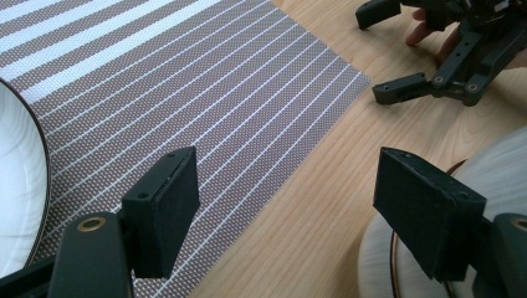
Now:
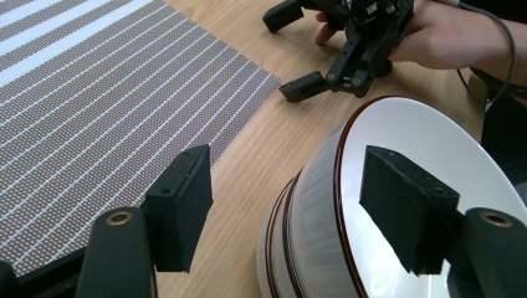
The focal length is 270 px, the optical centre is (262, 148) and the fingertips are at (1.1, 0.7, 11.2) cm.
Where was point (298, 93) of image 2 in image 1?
[394, 95]
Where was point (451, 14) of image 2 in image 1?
out of view
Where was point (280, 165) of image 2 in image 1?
[369, 171]
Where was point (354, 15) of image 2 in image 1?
[475, 13]
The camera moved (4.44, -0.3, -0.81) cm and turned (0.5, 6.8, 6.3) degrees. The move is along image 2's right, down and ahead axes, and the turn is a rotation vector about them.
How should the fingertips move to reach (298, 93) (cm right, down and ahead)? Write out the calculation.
Match in image 1: (394, 95)
Lens distortion: small
Corrected for the turn = (394, 95) rotated by (-0.5, -6.8, -6.3) degrees = (350, 88)
Parallax in x = 350 - 298 = 52 px
Pixels from centre = 350 - 262 = 88 px
Depth = (focal length * move right - pixels from centre * move ahead) / parallax = (270 * 4.44 - 88 * (-0.81)) / 52 = (1198.8 - (-71.28)) / 52 = 1270.08 / 52 = 24.4 cm
Right of the camera = (x - centre x) * depth / focal length = (298 - 262) * 24.4 / 270 = 3.3 cm
Down from the camera = (y - centre y) * depth / focal length = (93 - 148) * 24.4 / 270 = -5.0 cm
From the fingertips = (right, down, depth) - fingertips = (3.3, -5.0, 24.4) - (1.1, 0.7, 11.2) = (2.2, -5.7, 13.2) cm
Would the fingertips close on that exact spot? no
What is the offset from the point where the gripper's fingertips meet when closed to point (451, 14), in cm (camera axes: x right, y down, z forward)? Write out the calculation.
Match in image 1: out of view, so can't triangulate
Estimated depth: about 24.1 cm
Right of the camera: about 17.1 cm
Down from the camera: about -12.1 cm
From the fingertips = (right, down, depth) - fingertips = (17.1, -12.1, 24.1) - (1.1, 0.7, 11.2) = (16.0, -12.8, 12.9) cm
Would the fingertips close on that exact spot? no
